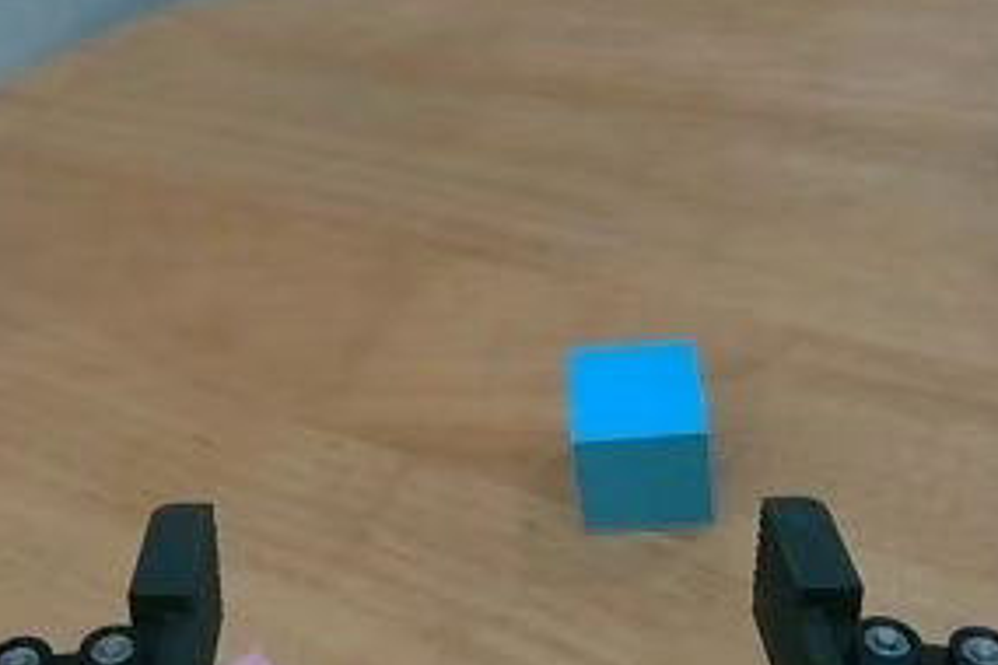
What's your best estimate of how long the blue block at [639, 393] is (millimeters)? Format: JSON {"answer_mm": 41}
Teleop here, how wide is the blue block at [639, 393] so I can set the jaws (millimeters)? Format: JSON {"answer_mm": 29}
